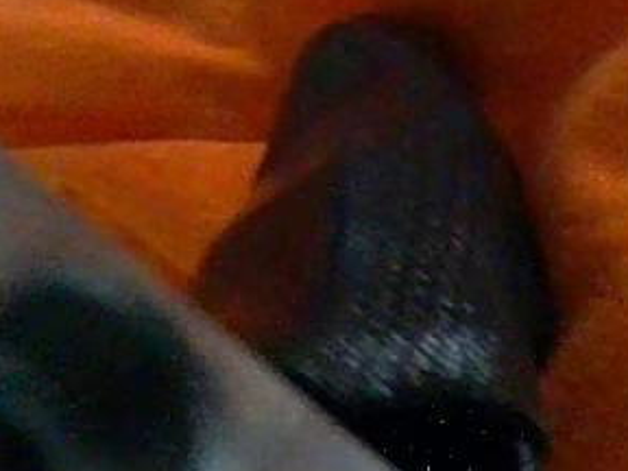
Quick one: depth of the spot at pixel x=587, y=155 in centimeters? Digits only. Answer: 6.5
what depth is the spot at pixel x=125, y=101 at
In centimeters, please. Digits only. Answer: 9.0
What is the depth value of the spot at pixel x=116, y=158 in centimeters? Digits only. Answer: 8.8
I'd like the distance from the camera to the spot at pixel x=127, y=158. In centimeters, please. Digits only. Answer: 8.9
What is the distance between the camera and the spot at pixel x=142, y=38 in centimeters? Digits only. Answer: 9.3
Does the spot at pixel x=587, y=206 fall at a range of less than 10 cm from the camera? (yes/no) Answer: yes
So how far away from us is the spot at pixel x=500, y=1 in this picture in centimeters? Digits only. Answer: 7.5
